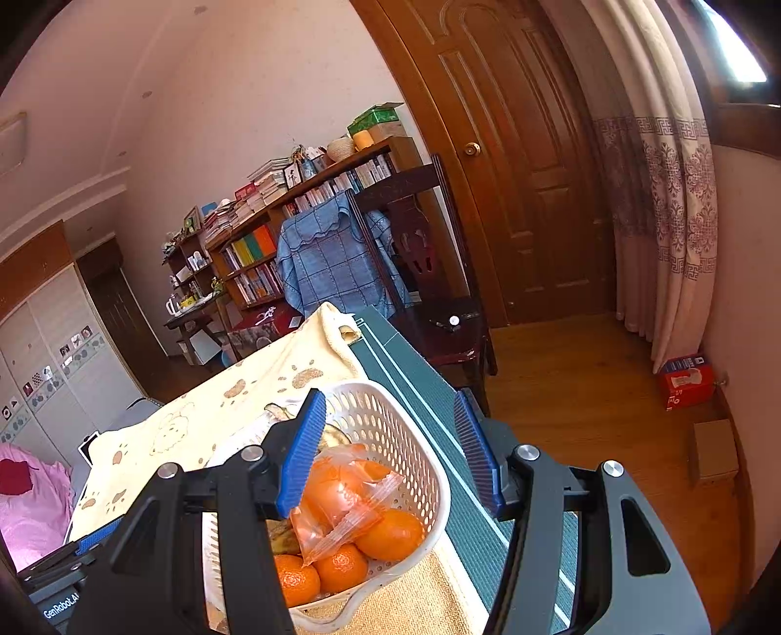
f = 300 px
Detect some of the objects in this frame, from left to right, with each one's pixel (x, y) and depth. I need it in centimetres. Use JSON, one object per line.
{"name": "beige towel", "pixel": [187, 431], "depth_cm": 37.7}
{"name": "red box", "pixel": [245, 192], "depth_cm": 151.6}
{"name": "red box", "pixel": [272, 322], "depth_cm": 153.0}
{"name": "blue plaid cloth", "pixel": [322, 255], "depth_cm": 133.2}
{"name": "orange fruit", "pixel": [331, 490], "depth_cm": 13.7}
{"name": "woven basket", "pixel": [339, 149], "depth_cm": 119.3}
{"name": "orange fruit", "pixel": [347, 568], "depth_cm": 13.1}
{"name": "orange fruit", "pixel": [376, 472], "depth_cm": 14.6}
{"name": "brown cardboard box", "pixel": [379, 132], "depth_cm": 110.5}
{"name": "green box", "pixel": [385, 112], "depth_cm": 109.8}
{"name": "orange fruit", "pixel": [398, 533], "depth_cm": 14.5}
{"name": "wooden bookshelf", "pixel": [403, 153], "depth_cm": 115.9}
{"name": "dark wooden chair", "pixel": [445, 329], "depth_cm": 101.9}
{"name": "brown wooden door", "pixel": [490, 83], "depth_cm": 96.1}

